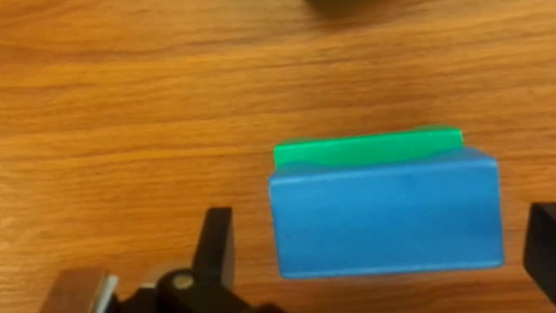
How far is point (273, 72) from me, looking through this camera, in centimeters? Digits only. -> 23.9
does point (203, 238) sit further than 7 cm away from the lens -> Yes
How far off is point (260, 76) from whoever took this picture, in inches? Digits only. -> 9.5
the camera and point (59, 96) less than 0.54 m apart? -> Yes
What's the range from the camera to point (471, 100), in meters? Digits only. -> 0.226
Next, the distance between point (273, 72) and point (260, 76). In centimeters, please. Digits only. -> 0.6
